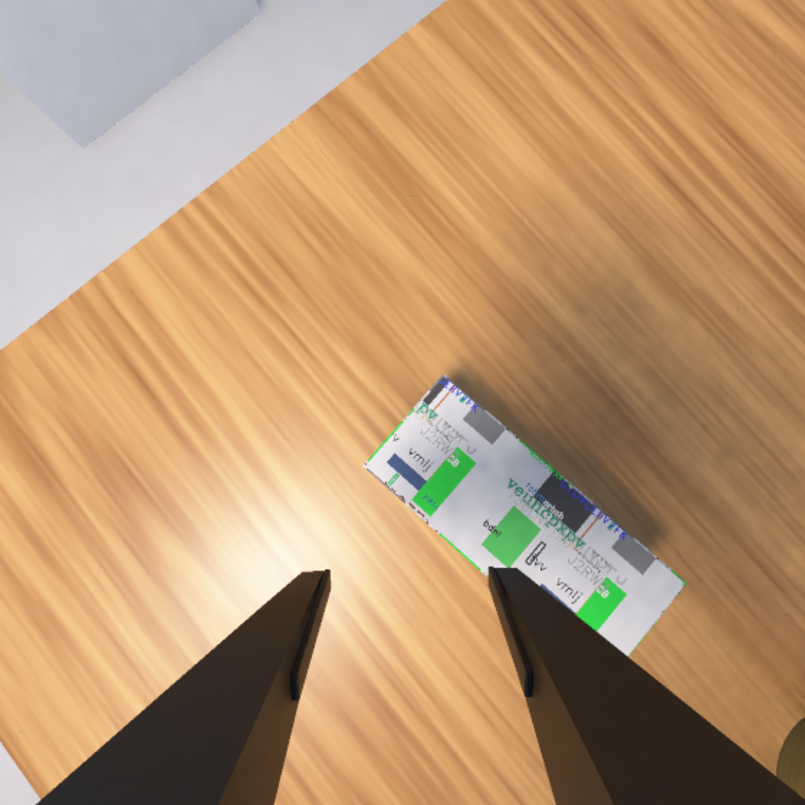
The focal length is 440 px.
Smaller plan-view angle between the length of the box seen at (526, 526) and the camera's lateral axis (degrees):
41 deg
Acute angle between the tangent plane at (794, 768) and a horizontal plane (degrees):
90 deg
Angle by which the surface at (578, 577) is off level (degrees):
0 deg
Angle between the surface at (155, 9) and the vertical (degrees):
0 deg
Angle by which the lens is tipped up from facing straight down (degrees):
5 deg
